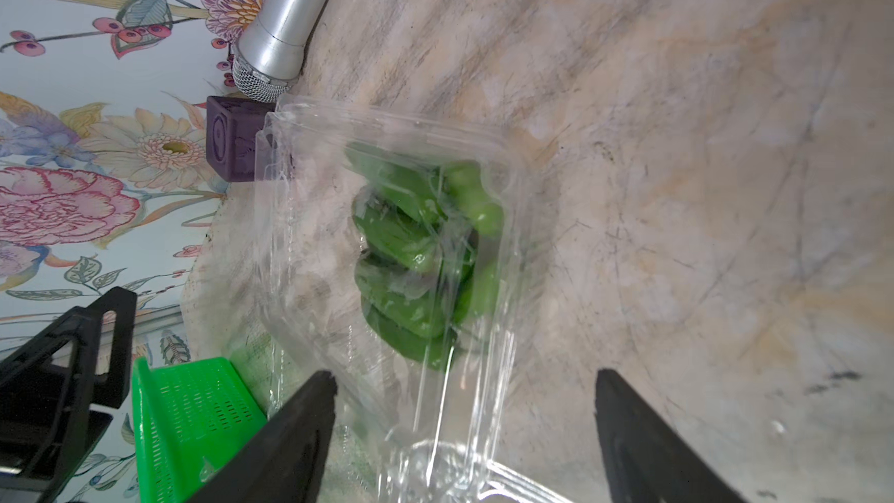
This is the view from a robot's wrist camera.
<question>In the frame, is the green basket at pixel (198, 416) to the right or to the left of the container at pixel (395, 255)?</question>
<answer>Left</answer>
<question>With respect to the purple cube at pixel (235, 116), does the green basket at pixel (198, 416) appear down or up in the frame?</question>
<answer>Down</answer>
<question>With respect to the image's vertical axis, is the container at pixel (395, 255) displaced down or up from the purple cube at pixel (235, 116)?</question>
<answer>Down</answer>
<question>If the robot's other arm moved the purple cube at pixel (235, 116) into line with this gripper, toward which side of the image would it move it?</question>
<answer>Right</answer>
<question>camera-relative depth of the purple cube at pixel (235, 116) versus the container at pixel (395, 255): closer or farther?</question>
<answer>Farther</answer>
